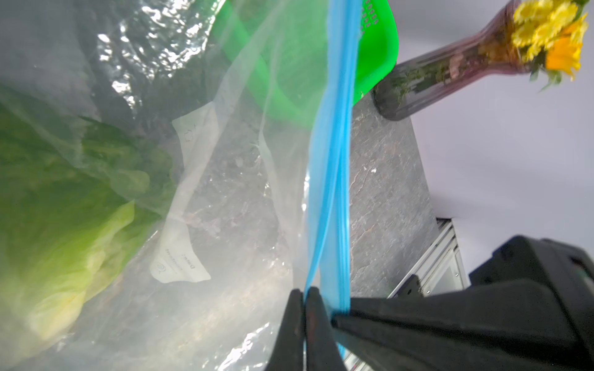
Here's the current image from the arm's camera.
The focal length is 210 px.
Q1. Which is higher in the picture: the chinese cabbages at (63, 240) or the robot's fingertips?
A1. the chinese cabbages at (63, 240)

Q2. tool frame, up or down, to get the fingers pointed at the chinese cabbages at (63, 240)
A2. down

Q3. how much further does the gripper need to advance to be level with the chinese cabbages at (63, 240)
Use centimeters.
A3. 8.0 centimeters

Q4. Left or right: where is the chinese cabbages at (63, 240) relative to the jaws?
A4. left

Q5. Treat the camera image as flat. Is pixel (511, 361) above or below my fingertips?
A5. below

